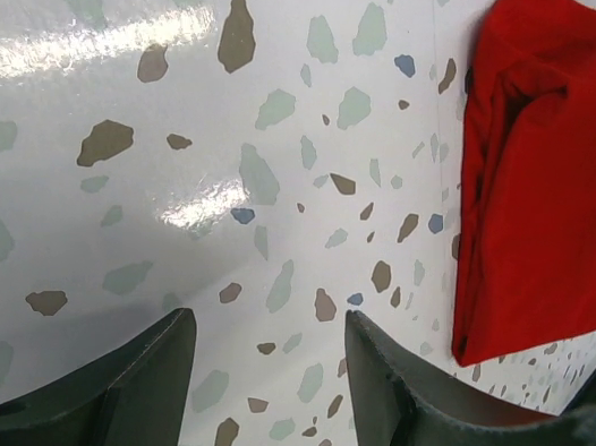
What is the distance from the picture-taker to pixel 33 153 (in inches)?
4.86

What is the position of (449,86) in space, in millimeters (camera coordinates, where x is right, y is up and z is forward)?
(79, 72, 236)

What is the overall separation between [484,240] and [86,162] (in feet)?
0.719

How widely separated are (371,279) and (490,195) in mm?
89

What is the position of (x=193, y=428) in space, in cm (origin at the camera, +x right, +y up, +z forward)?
(-4.3, -8.5, 17.7)

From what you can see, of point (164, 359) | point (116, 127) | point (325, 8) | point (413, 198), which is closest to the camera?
point (164, 359)

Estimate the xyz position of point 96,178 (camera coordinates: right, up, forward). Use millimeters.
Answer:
(-62, 14, 135)

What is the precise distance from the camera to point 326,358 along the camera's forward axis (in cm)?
22.0

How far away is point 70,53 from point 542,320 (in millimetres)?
310

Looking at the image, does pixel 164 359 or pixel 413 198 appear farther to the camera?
pixel 413 198

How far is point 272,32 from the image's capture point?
164 millimetres

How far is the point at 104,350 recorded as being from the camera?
0.484 feet

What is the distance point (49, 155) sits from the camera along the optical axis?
0.126 meters

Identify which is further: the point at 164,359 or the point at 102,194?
the point at 102,194

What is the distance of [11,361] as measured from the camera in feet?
0.427

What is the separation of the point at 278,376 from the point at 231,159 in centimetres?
10.3

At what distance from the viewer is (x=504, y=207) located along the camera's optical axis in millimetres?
255

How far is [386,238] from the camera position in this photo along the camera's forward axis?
9.07 inches

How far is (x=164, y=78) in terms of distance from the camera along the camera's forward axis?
5.61 inches

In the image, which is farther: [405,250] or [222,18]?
[405,250]

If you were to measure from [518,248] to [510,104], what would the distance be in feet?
0.283

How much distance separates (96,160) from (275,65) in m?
0.074

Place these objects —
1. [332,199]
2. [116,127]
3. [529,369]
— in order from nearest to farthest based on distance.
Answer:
1. [116,127]
2. [332,199]
3. [529,369]
